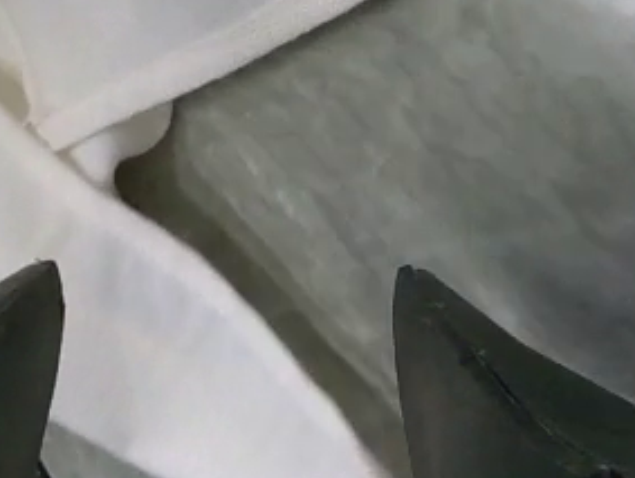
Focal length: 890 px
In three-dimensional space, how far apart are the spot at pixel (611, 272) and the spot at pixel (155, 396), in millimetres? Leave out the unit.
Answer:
131
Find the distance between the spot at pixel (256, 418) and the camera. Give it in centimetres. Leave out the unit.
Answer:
22.2
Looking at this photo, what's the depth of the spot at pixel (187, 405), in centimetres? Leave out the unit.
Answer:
23.6
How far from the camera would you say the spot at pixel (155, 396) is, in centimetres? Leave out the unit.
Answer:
24.2
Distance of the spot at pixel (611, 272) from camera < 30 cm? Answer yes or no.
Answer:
Yes
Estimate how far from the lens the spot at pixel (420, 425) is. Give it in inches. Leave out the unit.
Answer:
5.0
